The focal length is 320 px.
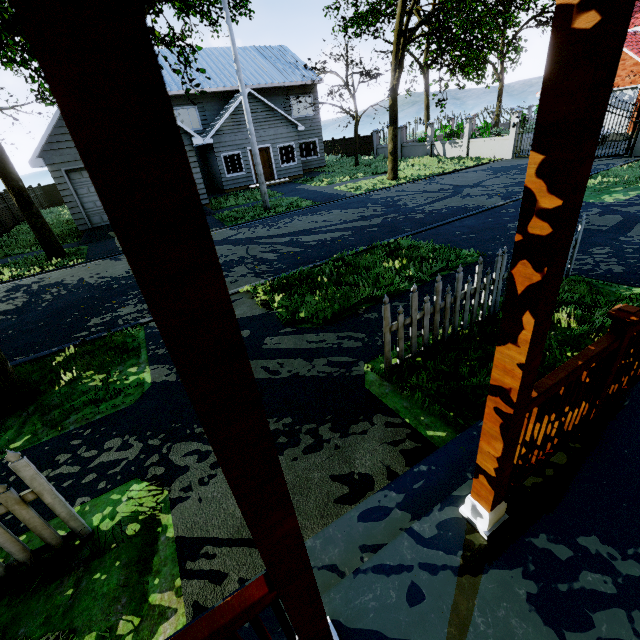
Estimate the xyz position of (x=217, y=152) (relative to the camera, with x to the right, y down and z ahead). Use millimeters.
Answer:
(-6596, -10780, 20594)

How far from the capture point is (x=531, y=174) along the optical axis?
41.6 inches

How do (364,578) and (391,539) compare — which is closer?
(364,578)

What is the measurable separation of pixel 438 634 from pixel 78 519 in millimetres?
2764

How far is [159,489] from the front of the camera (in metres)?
3.03

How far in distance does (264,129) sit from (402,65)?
9896 millimetres

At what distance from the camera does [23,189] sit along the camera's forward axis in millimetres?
11242

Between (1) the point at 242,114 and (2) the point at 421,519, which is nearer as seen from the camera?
(2) the point at 421,519

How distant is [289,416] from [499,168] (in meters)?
19.3

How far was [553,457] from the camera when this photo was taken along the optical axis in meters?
2.32

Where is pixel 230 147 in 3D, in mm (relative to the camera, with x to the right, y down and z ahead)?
(-5830, -11236, 20844)

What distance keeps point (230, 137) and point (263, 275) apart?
17.0 metres

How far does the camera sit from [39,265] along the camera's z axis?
1138 centimetres

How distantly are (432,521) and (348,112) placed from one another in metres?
26.7

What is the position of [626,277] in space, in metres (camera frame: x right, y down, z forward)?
(5.02, -0.70, 5.24)

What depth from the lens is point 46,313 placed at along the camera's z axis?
25.3ft

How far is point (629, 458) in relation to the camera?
2242 mm

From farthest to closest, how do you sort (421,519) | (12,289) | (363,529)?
(12,289), (363,529), (421,519)

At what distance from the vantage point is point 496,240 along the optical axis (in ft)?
25.2

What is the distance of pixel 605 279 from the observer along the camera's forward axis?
529 cm

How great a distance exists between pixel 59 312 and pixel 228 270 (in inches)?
160

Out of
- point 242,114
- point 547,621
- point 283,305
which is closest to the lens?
point 547,621

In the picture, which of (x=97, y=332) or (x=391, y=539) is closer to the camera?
(x=391, y=539)
